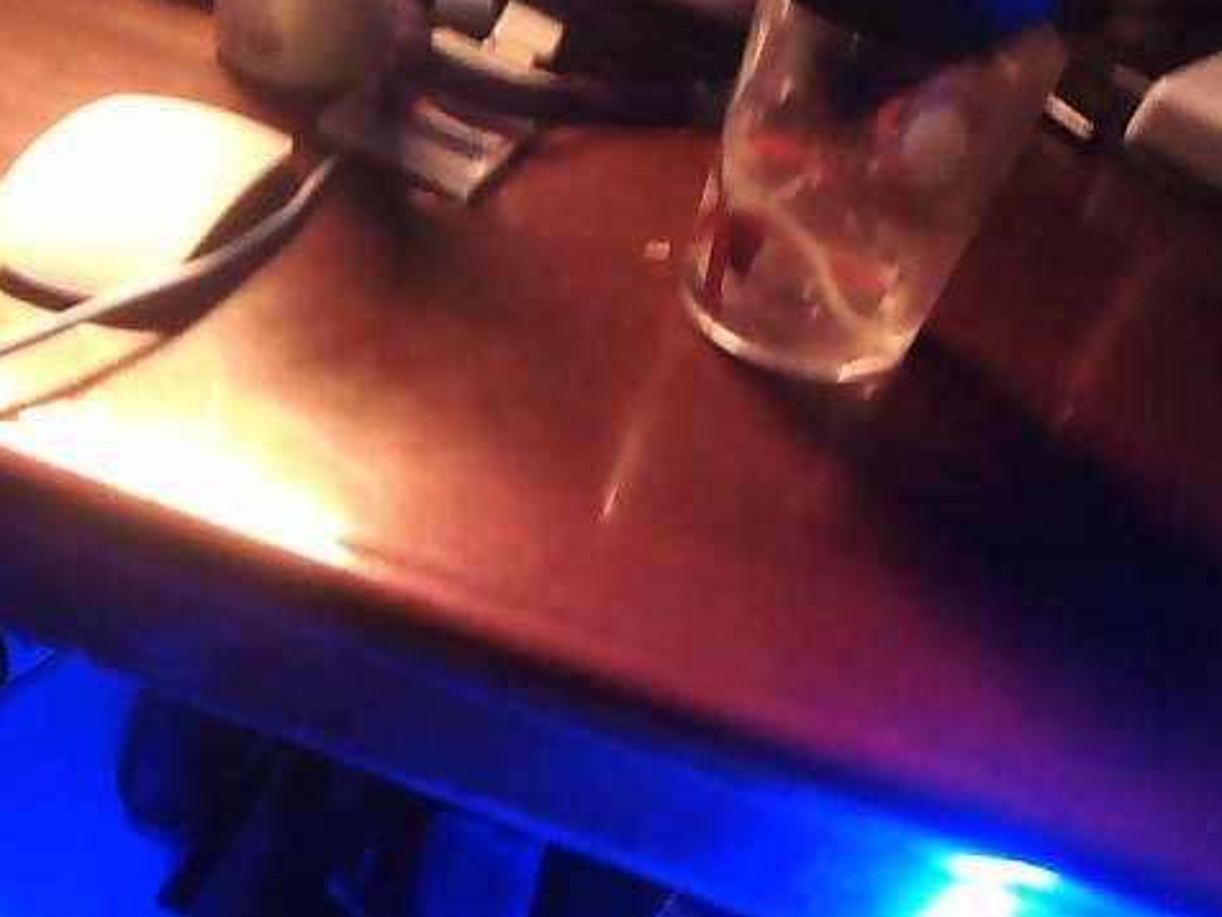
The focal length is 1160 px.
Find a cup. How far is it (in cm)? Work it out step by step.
Pixel: (871, 142)
Edge pixels: (720, 143), (979, 216)
Span in pixels = √((979 − 720)² + (216 − 143)²) = 269 px
Real span ≈ 7.2 cm
Depth = focal length × real span ÷ span in pixels = 1160 × 7.2 ÷ 269 = 31.0 cm
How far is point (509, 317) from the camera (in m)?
0.344
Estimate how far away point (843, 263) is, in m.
0.318
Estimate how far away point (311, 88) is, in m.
0.423
